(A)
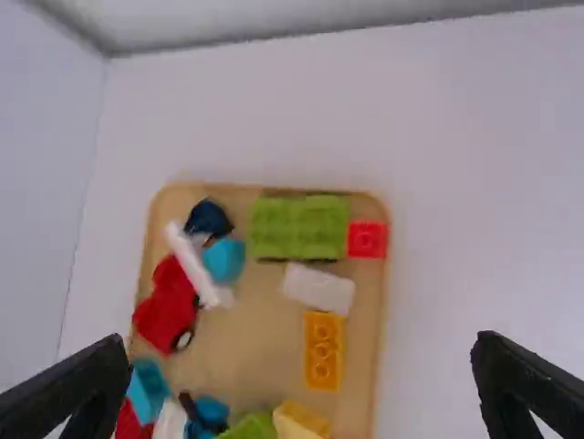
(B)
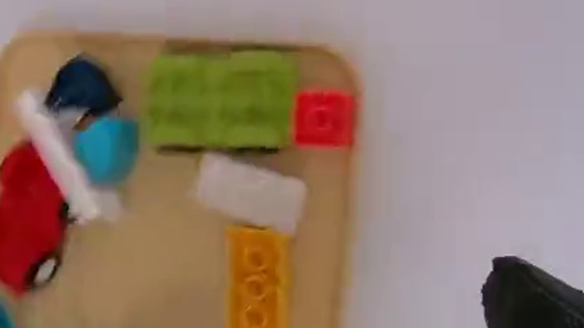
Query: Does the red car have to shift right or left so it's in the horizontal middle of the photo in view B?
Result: right
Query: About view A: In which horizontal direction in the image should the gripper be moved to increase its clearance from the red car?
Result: right
